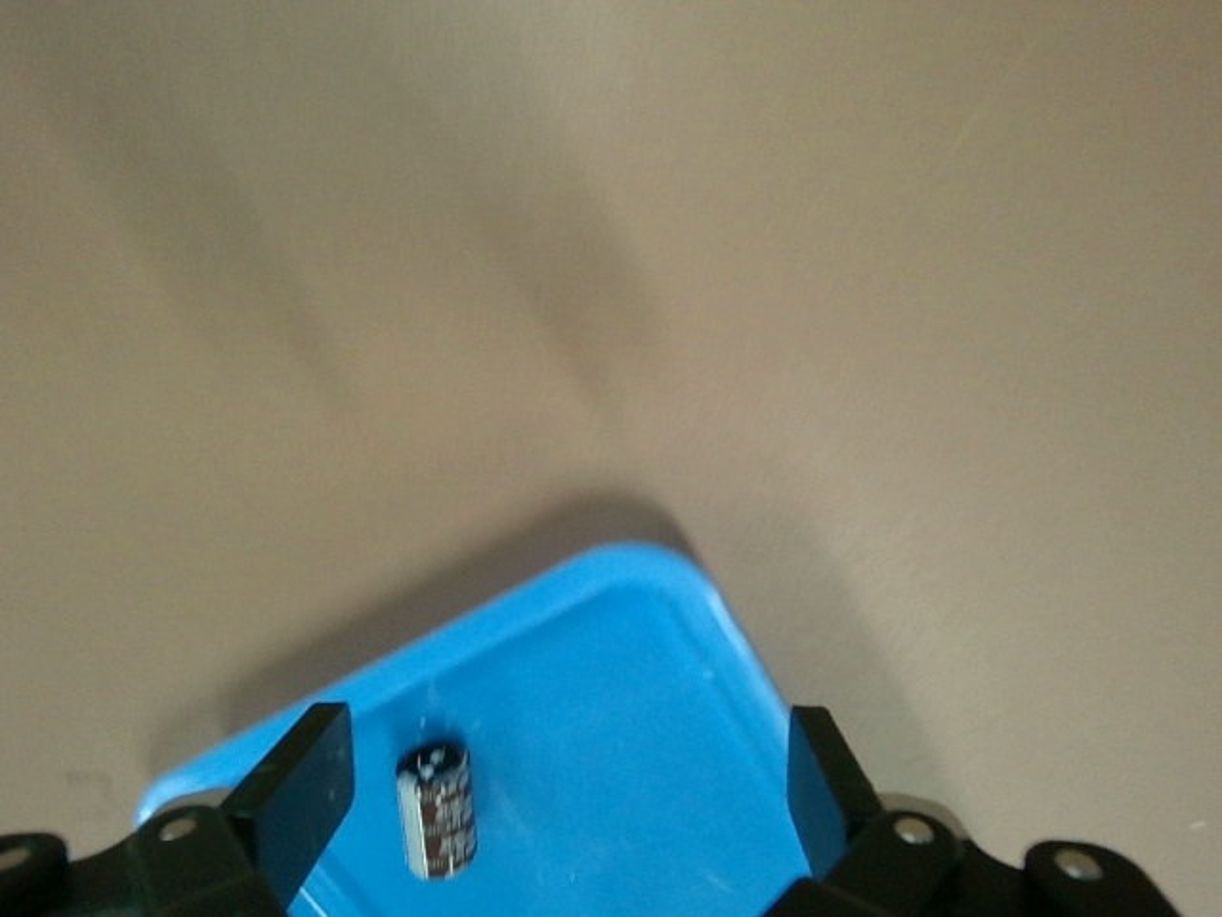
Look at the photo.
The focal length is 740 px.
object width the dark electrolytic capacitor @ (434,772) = 2.9 cm.
